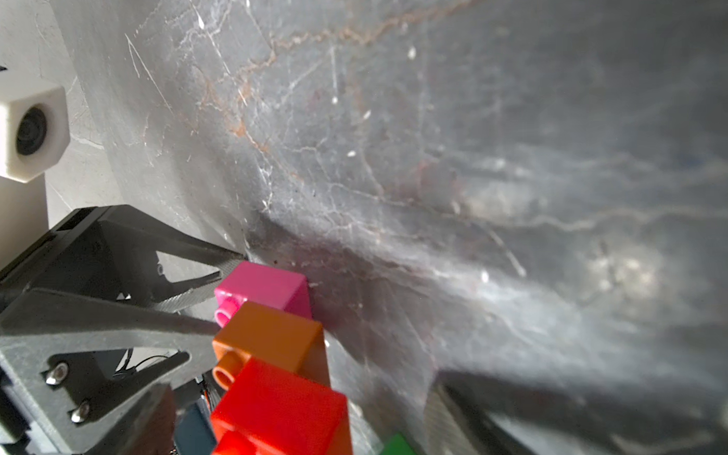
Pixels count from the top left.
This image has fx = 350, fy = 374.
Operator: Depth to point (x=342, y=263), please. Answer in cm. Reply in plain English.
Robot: The estimated depth of point (x=342, y=263) from the camera is 11.5 cm.
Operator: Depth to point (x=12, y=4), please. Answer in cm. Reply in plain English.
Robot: The estimated depth of point (x=12, y=4) from the camera is 38.2 cm.
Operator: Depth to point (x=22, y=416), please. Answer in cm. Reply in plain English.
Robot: The estimated depth of point (x=22, y=416) from the camera is 12.8 cm.
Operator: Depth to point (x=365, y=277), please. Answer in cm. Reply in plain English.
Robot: The estimated depth of point (x=365, y=277) from the camera is 10.8 cm.
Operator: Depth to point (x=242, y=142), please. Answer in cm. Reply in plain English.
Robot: The estimated depth of point (x=242, y=142) from the camera is 13.2 cm.
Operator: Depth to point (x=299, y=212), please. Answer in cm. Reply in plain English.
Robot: The estimated depth of point (x=299, y=212) from the camera is 12.1 cm.
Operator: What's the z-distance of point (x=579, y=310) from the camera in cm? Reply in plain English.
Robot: The picture puts point (x=579, y=310) at a depth of 6.7 cm.
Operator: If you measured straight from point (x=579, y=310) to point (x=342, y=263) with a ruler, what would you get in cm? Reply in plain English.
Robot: A string stretched from point (x=579, y=310) to point (x=342, y=263) would measure 6.4 cm.
